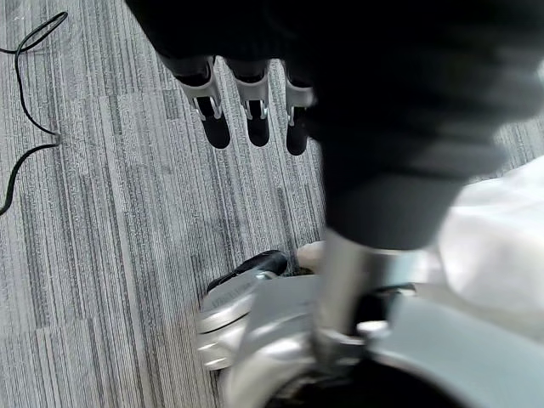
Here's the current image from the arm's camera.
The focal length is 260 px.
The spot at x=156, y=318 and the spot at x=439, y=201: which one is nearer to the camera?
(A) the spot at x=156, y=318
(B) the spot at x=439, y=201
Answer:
(B)
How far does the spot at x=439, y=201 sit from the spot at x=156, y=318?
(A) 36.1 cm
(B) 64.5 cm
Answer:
(B)
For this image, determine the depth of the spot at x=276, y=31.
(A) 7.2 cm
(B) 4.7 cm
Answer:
(A)
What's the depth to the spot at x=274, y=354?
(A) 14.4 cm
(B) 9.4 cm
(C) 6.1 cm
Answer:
(A)
